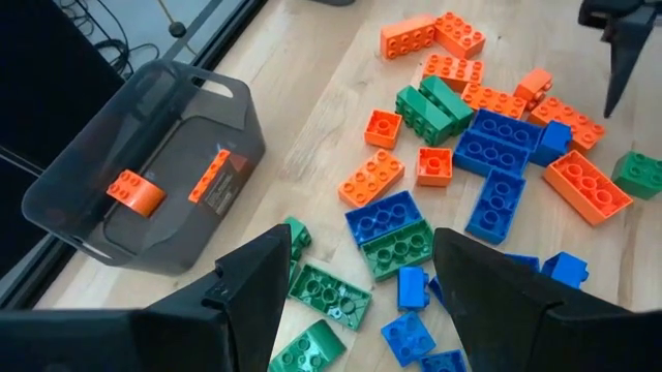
To list the orange brick at (587, 189) after the green block at (316, 347) when naming things across the image from one edge to the other, which edge, left or right, do you begin at?
=> left
Which thirds line would the orange brick at (587, 189) have to cross the centre of the frame to reach: right or left?
=> left
